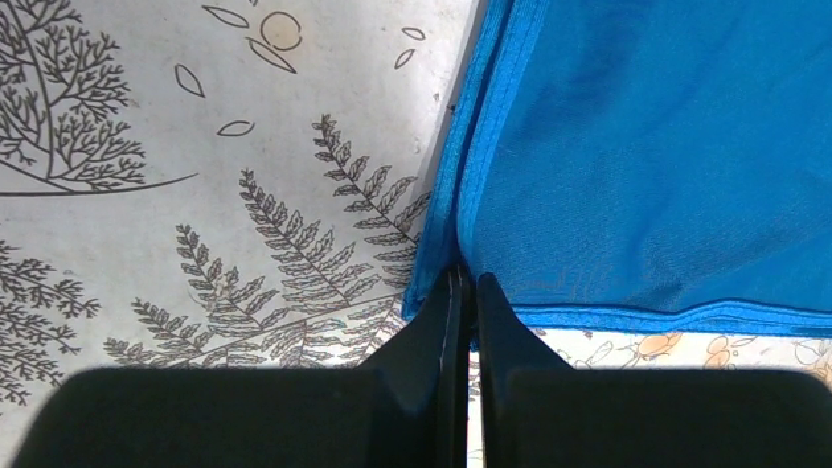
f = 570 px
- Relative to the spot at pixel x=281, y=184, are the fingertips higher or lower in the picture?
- lower
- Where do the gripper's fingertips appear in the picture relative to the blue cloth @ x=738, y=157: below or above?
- below
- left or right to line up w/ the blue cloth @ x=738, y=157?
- right
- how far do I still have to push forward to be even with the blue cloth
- 42 mm
